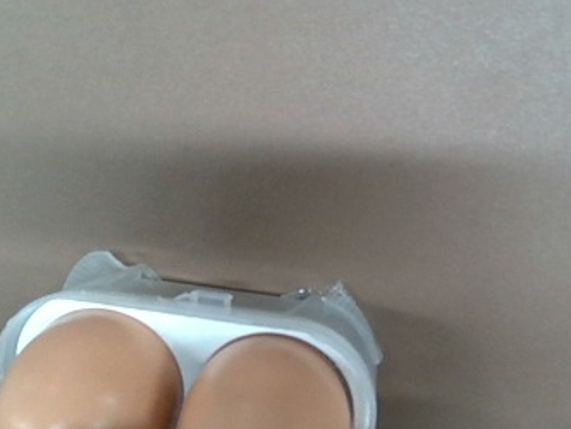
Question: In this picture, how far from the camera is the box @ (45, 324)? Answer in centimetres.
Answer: Approximately 16.9 cm.

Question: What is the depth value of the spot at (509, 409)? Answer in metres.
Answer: Approximately 0.191 m.

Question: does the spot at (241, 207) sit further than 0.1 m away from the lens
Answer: Yes.

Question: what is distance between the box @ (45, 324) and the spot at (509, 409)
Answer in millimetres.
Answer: Approximately 132 mm.

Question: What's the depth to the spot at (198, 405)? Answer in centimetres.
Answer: Approximately 14.6 cm.

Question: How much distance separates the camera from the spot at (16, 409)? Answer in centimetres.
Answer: Approximately 14.7 cm.

